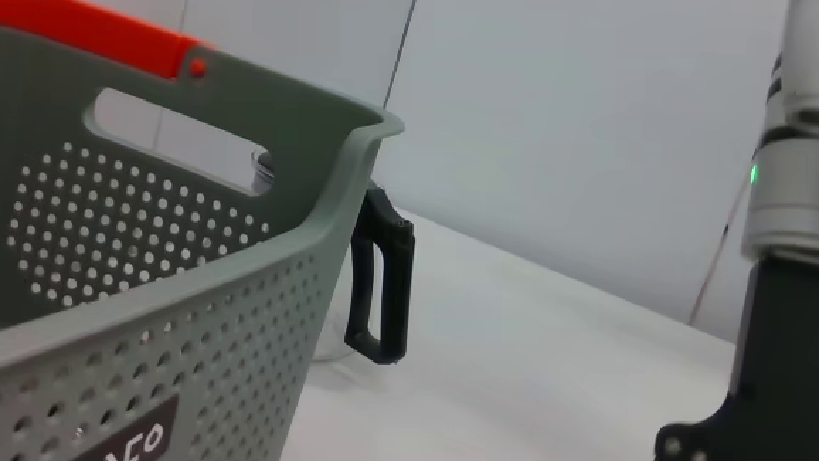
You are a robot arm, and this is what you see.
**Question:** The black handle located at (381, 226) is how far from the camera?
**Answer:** 534 millimeters

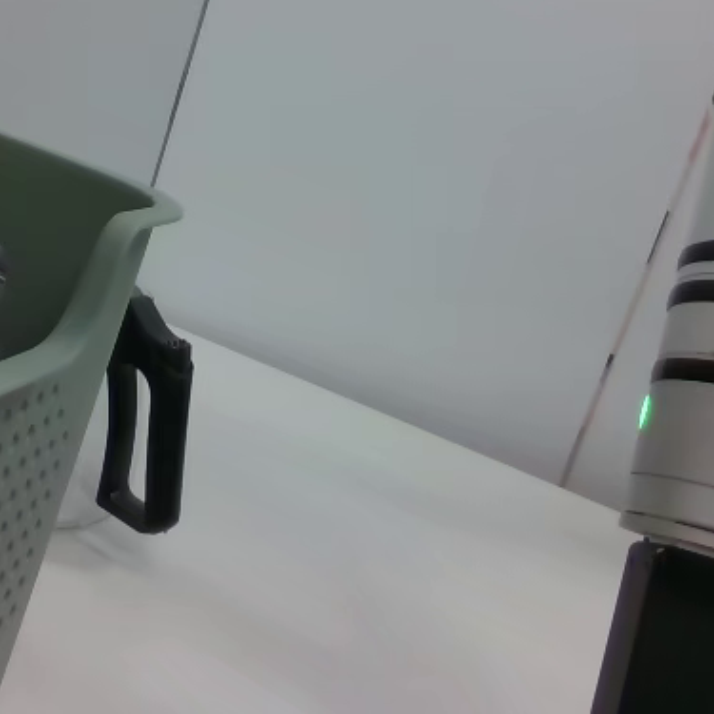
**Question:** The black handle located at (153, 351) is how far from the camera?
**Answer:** 532 millimeters

